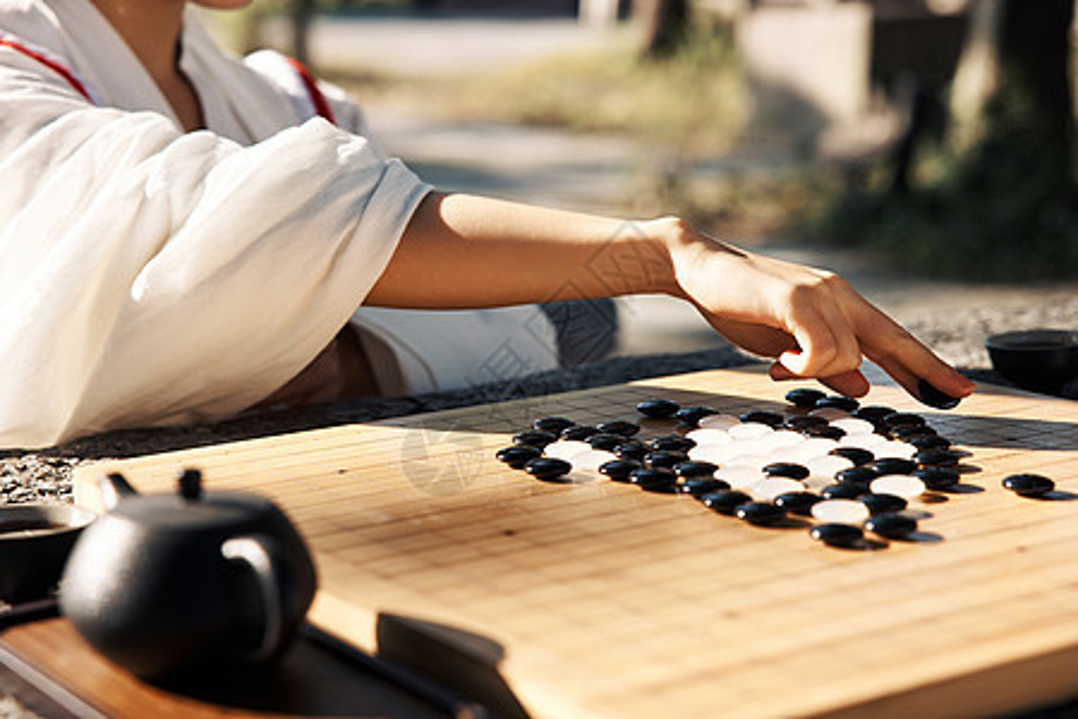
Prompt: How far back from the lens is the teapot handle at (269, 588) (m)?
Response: 0.84

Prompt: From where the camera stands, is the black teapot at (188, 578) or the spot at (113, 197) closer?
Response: black teapot at (188, 578)

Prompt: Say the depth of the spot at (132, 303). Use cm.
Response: 125

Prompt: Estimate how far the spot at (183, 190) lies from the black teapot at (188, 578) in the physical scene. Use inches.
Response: 17

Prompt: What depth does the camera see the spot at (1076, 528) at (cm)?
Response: 101

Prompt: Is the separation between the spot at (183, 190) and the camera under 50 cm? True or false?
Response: false

